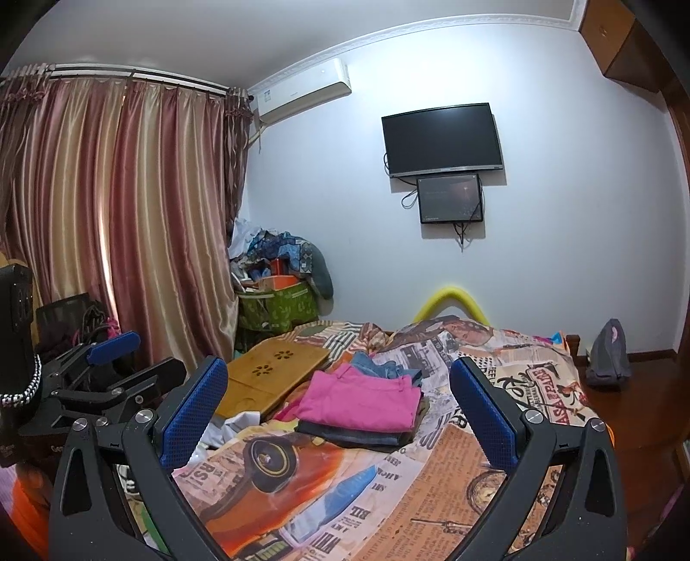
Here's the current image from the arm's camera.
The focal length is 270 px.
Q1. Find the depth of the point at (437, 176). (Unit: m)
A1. 1.413 m

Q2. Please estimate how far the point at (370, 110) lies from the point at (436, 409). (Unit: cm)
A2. 181.9 cm

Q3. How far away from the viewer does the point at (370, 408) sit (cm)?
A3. 49.4 cm

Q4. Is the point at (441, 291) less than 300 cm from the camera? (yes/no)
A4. Yes

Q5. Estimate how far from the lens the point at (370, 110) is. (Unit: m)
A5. 1.557 m

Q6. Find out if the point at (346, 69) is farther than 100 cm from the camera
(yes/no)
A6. Yes

